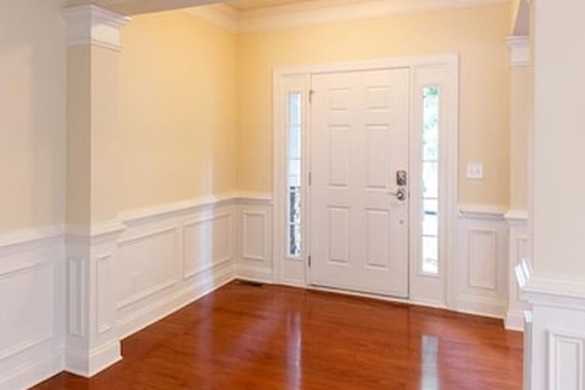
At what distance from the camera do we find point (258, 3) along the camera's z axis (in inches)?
172

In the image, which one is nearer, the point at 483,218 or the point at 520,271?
the point at 520,271

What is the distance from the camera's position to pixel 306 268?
15.6 ft

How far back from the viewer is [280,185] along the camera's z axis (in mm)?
4734

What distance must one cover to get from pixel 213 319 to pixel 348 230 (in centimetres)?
149

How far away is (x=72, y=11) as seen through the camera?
266 cm

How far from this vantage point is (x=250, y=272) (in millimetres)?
4955

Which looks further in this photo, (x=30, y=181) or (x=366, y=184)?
(x=366, y=184)

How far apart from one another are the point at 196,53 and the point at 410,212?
2.38 m

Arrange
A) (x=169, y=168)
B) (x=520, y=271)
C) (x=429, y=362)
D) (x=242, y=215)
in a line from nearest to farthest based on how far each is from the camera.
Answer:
(x=520, y=271) → (x=429, y=362) → (x=169, y=168) → (x=242, y=215)

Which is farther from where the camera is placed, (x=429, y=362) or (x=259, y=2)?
(x=259, y=2)

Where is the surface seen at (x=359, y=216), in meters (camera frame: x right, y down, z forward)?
(0.60, 0.18, 4.48)

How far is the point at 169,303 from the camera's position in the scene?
157 inches

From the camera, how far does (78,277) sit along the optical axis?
2880mm

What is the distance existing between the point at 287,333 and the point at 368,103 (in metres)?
2.11

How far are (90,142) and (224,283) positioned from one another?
7.92 ft

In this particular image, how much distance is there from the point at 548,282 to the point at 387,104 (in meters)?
2.63

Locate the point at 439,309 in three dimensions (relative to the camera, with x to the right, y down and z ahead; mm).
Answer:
(1221, 944, 4247)

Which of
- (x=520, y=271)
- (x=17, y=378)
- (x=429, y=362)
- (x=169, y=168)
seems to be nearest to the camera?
(x=520, y=271)

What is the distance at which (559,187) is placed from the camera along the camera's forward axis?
184cm

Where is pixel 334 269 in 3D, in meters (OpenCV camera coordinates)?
(0.38, 0.69, 4.63)

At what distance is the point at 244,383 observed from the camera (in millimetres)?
2898

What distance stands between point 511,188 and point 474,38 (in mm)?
1263
